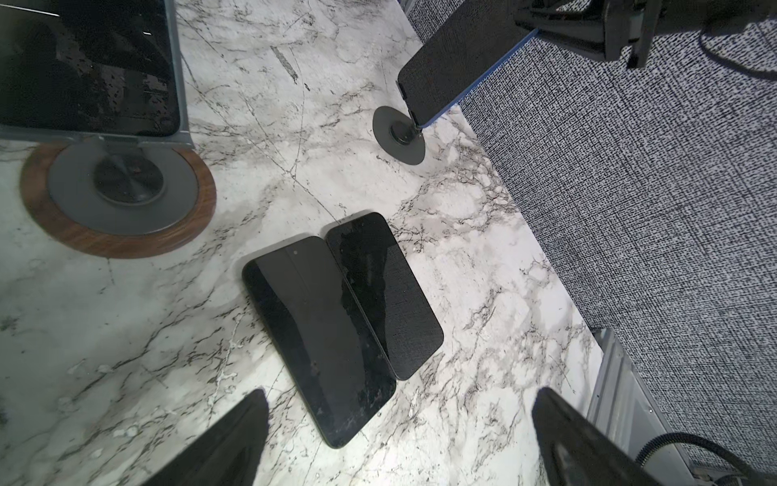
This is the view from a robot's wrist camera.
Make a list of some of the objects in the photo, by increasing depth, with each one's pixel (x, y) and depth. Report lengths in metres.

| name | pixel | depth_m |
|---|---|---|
| black smartphone | [338, 367] | 0.214 |
| black smartphone | [479, 36] | 0.261 |
| black smartphone | [380, 276] | 0.263 |

